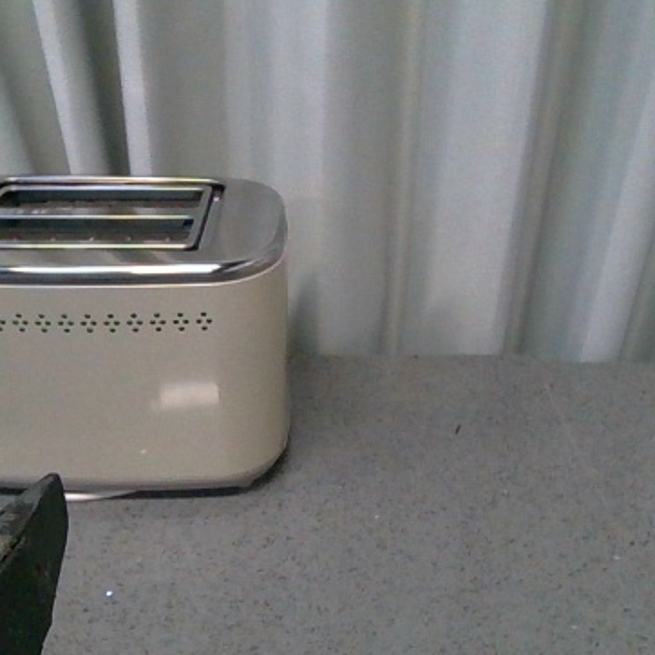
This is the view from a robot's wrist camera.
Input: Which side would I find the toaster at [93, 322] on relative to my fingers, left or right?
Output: It's left for the toaster at [93, 322].
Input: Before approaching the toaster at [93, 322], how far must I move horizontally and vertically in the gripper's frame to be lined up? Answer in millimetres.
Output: It's 121 millimetres to the left and 133 millimetres down.
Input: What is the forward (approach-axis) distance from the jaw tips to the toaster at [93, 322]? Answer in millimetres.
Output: Approx. 286 millimetres.
